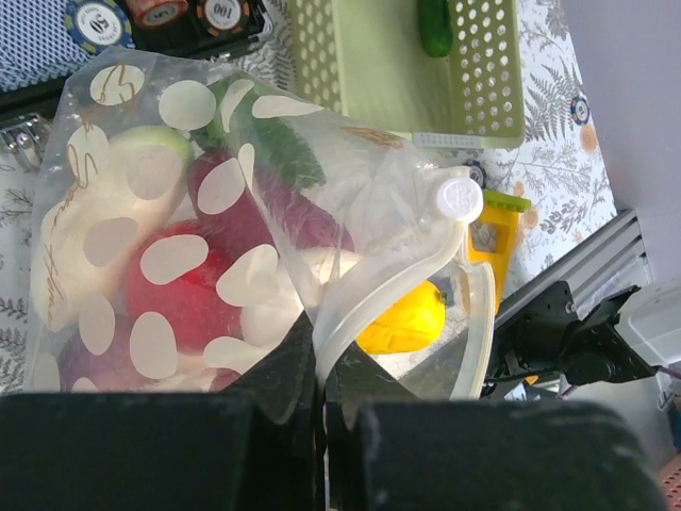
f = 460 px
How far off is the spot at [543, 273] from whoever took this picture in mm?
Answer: 587
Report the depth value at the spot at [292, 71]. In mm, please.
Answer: 406
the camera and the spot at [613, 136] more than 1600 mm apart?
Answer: Nope.
